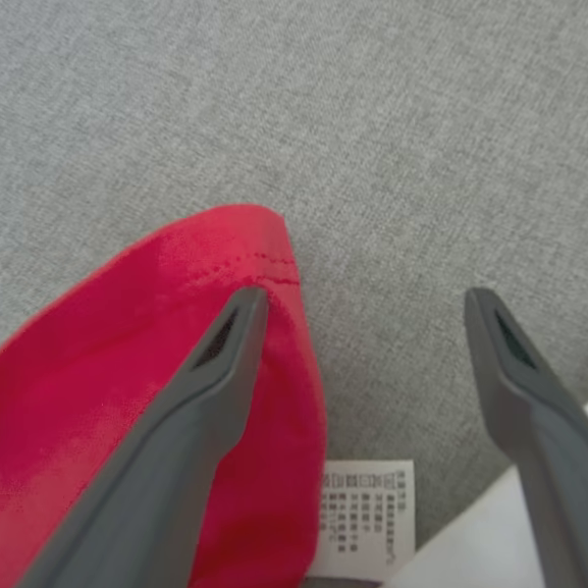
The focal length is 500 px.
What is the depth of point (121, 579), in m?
0.055
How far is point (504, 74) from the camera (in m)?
0.129
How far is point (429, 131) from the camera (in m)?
0.127
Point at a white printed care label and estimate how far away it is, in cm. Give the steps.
Pixel: (365, 517)
Edges: (360, 579), (369, 461)
Size in pixels = √((369 − 360)² + (579 − 461)²) = 118 px
Physical size ≈ 2.5 cm
Depth = focal length × physical size ÷ size in pixels = 500 × 2.5 ÷ 118 = 10.6 cm
